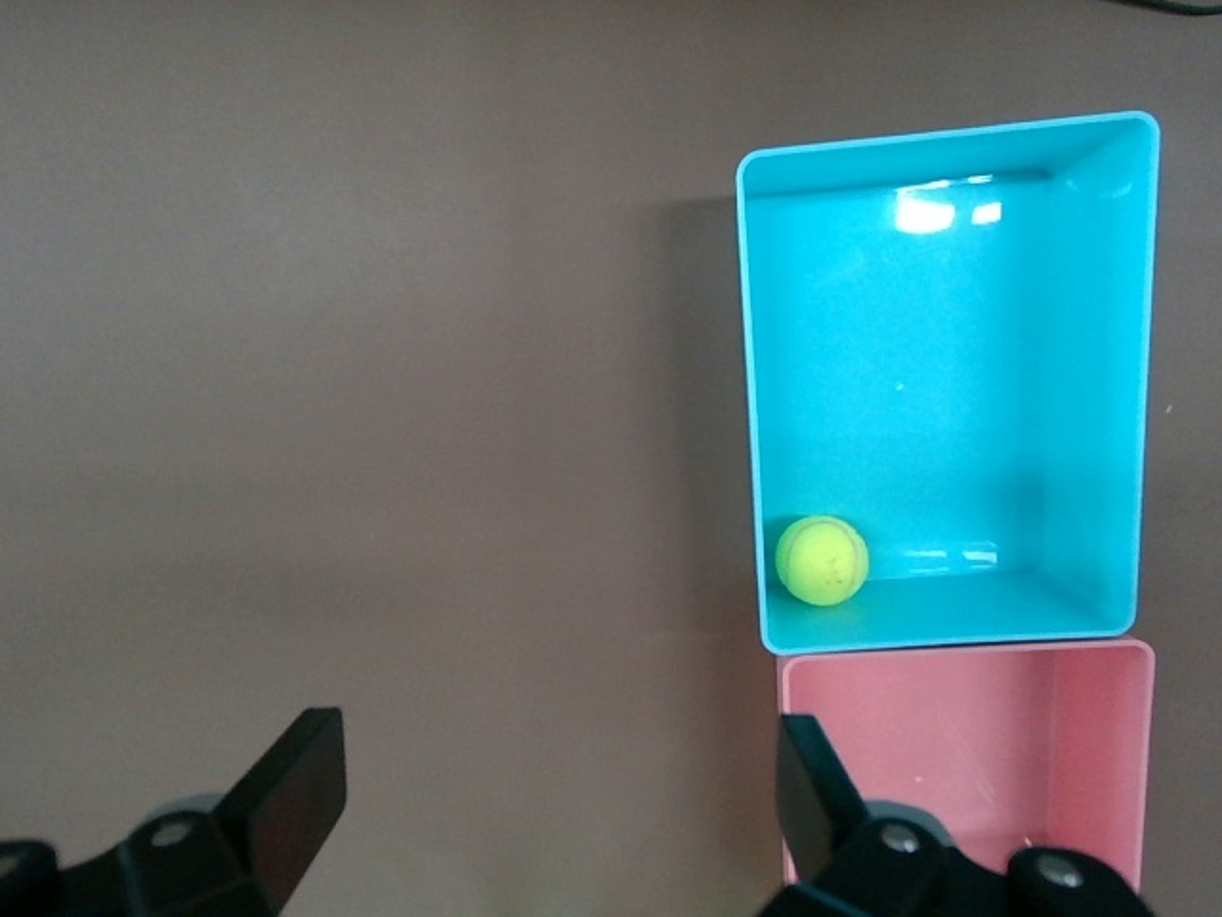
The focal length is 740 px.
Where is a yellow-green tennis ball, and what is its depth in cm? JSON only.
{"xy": [821, 549], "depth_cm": 52.7}
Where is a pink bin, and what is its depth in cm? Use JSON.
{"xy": [1016, 744], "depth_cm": 59.9}
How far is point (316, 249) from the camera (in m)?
0.569
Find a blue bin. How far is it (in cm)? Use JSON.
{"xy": [948, 285], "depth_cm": 54.0}
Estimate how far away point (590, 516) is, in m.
0.592
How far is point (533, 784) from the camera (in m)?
0.639
